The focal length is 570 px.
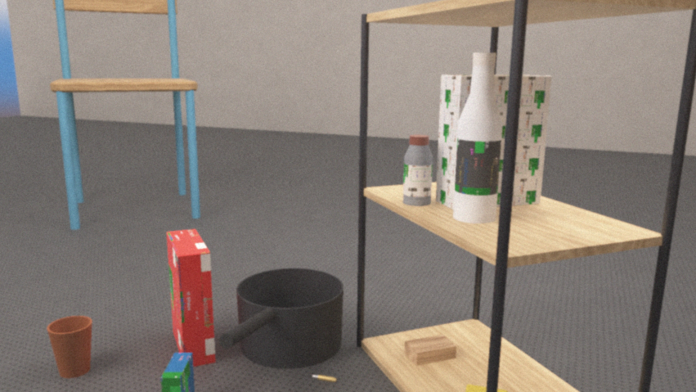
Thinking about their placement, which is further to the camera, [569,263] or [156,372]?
[569,263]

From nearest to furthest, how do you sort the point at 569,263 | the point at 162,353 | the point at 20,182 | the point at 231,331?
the point at 231,331 < the point at 162,353 < the point at 569,263 < the point at 20,182

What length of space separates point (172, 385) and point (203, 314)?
0.188 m

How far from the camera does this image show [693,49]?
69.2cm

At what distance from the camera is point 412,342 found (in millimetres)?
1026

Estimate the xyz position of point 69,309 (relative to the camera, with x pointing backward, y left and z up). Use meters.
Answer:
(-1.231, 0.603, -0.246)

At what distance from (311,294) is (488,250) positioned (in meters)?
0.562

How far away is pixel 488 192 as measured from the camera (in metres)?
0.791

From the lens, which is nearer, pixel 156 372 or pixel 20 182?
pixel 156 372

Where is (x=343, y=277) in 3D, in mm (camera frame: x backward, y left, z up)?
(-1432, 12, -205)

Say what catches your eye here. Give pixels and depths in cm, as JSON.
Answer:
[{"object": "cup", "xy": [71, 344], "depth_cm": 94.6}, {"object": "box", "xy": [178, 381], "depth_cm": 81.4}, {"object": "block", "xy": [430, 349], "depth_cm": 100.0}, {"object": "bottle", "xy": [478, 147], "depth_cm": 77.5}]

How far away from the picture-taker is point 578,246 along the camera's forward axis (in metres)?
0.701

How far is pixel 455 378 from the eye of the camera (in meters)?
0.955

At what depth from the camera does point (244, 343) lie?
1036 millimetres

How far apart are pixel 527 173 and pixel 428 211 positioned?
0.173 m

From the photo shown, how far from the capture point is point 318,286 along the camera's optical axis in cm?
115.9

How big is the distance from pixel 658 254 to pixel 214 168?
2.405m

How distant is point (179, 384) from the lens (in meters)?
0.815
